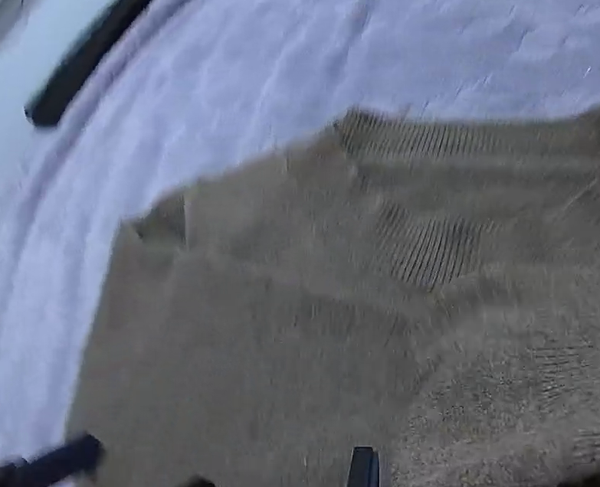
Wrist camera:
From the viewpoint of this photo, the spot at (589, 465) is eight centimetres away.
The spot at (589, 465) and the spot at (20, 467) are twenty centimetres apart.
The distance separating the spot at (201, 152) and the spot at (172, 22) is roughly thirty-six centimetres.
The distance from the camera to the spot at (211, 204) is twenty-five centimetres.
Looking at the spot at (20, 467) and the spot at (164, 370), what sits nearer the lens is the spot at (20, 467).
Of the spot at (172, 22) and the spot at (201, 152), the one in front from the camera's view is the spot at (201, 152).
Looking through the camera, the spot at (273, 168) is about twenty-three centimetres away.
